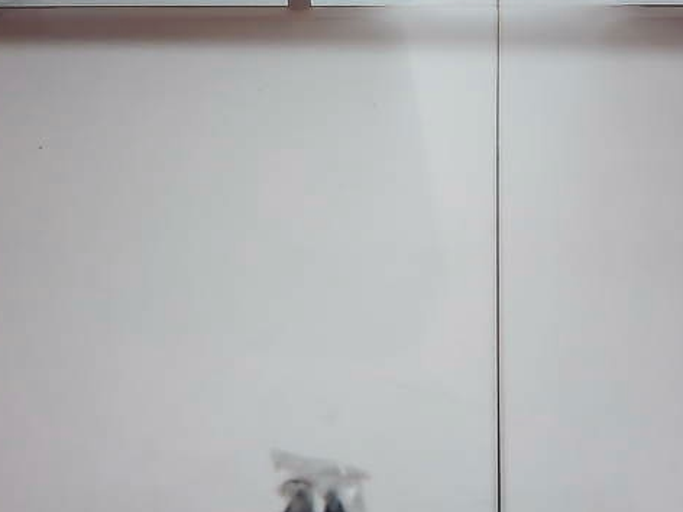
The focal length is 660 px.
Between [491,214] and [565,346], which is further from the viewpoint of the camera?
[491,214]

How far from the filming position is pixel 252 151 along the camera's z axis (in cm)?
43.7

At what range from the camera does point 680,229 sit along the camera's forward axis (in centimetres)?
33.6

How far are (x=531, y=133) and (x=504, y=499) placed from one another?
0.892 ft

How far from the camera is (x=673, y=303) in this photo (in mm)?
294

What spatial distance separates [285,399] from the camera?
0.268 metres

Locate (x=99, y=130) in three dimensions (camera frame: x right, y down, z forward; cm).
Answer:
(-17.1, -8.9, 47.7)

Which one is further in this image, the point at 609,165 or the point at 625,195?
the point at 609,165

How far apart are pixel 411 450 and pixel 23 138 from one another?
1.225ft

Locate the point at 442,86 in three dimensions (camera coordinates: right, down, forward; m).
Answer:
(0.077, -0.131, 0.498)

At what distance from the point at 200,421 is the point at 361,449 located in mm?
65

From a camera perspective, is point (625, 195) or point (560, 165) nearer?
point (625, 195)

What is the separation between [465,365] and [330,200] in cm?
14.6

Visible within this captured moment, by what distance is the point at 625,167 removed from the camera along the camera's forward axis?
0.388 m

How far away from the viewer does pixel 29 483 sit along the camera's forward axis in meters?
0.248

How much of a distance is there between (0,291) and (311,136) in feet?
0.684

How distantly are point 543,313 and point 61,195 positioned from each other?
29.0 centimetres

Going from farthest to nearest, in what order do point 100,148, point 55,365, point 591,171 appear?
1. point 100,148
2. point 591,171
3. point 55,365

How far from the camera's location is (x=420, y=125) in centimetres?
45.0

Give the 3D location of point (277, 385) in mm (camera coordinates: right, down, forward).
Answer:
(-26, 53, 274)

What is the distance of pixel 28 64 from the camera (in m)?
0.591

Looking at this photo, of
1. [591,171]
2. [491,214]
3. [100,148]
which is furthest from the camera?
[100,148]

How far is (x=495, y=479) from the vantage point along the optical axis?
23.2 cm
